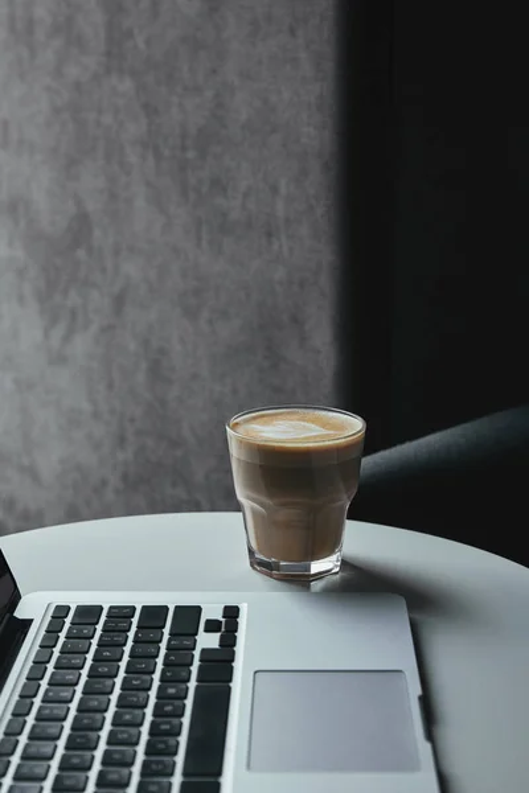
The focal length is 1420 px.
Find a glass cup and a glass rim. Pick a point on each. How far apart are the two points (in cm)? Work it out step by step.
Glass cup: at (295, 485), depth ≈ 82.9 cm
Glass rim: at (296, 407), depth ≈ 91.1 cm
Difference in the image plane ≈ 4.5 cm
Depth difference = 91.1 - 82.9 = 8.2 cm
Distance = √(difference in the image plane² + depth difference²) = √(4.5² + 8.2²) = 9.4 cm
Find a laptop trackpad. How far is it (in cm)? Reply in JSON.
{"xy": [332, 722], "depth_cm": 68.6}
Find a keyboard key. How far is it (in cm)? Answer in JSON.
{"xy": [206, 731], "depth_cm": 67.3}
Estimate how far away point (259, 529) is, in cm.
85.3
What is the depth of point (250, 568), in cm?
86.4
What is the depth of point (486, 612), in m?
0.80
